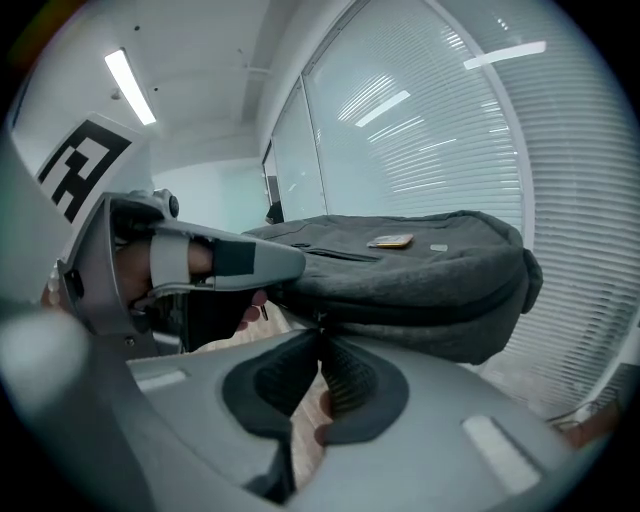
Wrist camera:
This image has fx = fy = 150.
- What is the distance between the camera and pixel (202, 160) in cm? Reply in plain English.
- Roughly 222 cm.
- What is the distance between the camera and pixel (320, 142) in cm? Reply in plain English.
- Roughly 104 cm.
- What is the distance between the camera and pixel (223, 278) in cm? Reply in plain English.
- Roughly 7 cm.
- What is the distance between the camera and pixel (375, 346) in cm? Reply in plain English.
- Roughly 8 cm.
